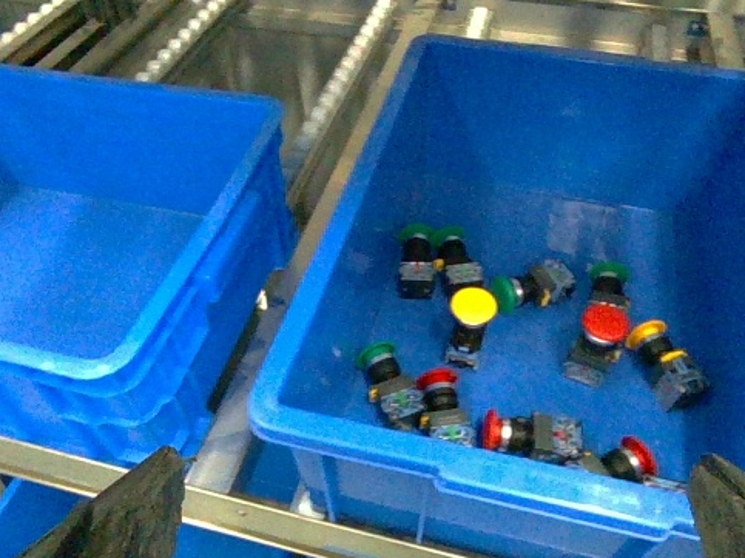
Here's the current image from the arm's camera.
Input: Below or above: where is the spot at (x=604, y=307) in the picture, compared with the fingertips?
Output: above
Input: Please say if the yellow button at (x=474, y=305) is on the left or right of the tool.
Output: right
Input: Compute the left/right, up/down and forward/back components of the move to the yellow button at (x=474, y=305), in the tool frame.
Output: 7.9 cm to the right, 17.5 cm down and 38.8 cm forward
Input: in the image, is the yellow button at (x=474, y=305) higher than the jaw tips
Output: yes
